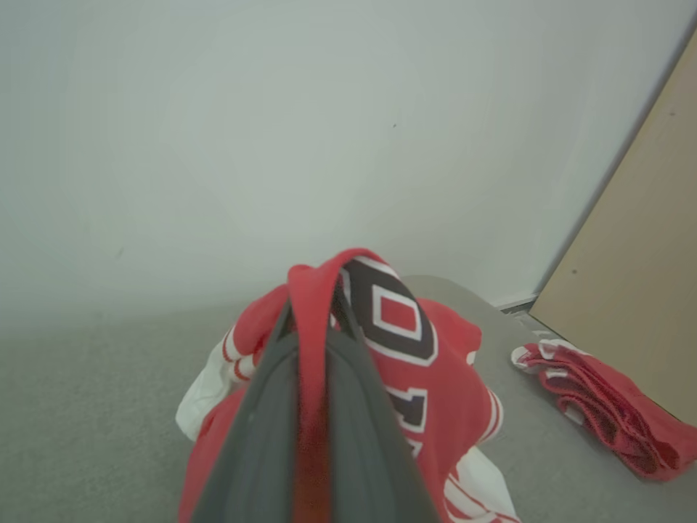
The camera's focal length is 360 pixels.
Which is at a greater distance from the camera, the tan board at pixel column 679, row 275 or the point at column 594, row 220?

the point at column 594, row 220

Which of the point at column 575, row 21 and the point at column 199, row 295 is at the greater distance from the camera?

the point at column 575, row 21

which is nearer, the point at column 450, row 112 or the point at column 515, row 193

the point at column 450, row 112

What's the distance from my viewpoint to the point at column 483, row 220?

857 mm

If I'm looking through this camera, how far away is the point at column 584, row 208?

1137 mm

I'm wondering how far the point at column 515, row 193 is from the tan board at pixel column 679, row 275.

526 mm

